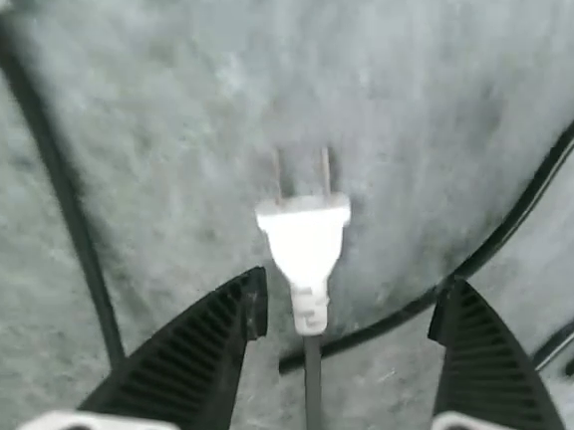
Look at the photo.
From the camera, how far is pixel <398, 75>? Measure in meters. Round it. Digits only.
0.12
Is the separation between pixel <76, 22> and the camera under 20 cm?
yes
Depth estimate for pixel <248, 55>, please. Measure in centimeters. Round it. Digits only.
11
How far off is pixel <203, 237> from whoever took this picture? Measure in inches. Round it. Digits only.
5
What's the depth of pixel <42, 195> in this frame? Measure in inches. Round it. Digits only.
5
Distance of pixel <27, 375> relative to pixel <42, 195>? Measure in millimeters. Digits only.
63
